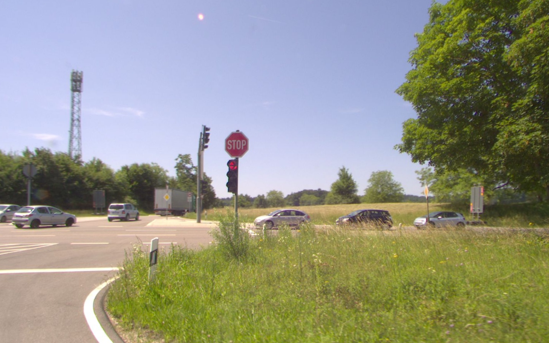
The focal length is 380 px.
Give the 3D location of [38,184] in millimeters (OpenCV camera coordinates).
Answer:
(-35604, 1927, 58236)

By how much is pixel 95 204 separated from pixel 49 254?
55.3 metres

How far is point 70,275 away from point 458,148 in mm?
12868

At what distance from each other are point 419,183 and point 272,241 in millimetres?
44705

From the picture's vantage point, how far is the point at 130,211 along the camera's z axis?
36.6m

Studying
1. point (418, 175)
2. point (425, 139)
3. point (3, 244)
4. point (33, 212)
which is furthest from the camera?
point (418, 175)

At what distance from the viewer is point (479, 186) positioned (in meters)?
43.4

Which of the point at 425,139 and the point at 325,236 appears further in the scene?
the point at 425,139

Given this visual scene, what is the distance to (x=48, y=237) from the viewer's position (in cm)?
1856

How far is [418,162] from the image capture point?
16992mm

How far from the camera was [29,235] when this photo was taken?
1926cm

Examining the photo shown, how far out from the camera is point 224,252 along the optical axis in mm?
9683

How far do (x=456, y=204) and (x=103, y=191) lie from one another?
54.0m

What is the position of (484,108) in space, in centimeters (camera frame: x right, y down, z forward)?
(807, -230, 1443)

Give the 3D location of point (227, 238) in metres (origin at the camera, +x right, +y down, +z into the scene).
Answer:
(-1.30, 1.79, 10.44)

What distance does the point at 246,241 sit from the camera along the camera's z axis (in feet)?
34.6

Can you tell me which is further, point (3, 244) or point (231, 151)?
point (3, 244)

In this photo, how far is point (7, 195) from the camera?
2135 inches

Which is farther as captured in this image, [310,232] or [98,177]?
[98,177]

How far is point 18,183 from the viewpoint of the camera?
5759 cm

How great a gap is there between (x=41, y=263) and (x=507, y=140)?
45.1 ft

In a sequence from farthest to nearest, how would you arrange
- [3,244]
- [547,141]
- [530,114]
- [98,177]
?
[98,177]
[3,244]
[530,114]
[547,141]

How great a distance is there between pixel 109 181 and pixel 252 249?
7133cm
